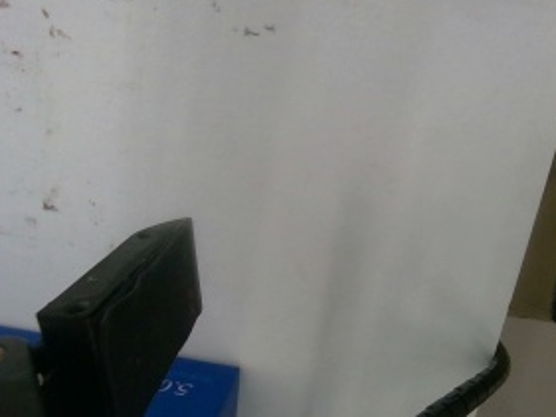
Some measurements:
the surface at (95,54) z distance from camera (mm): 231
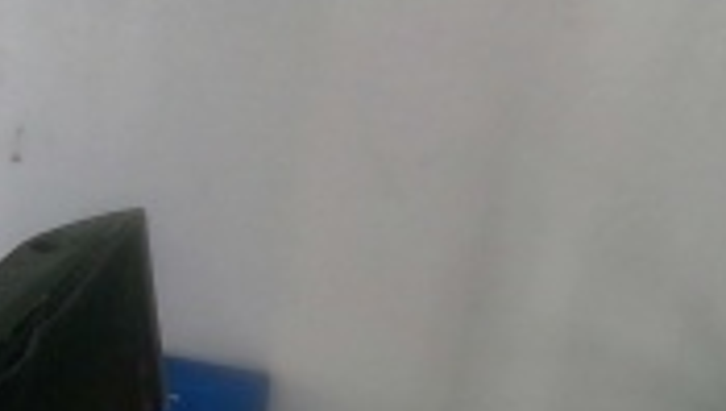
the surface at (138,159) z distance from camera (mm): 259
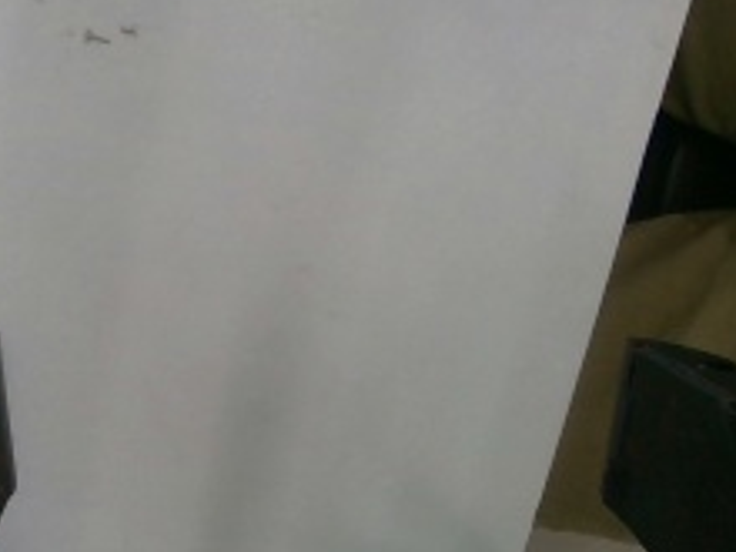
the surface at (128,319) z distance from camera (mm): 213
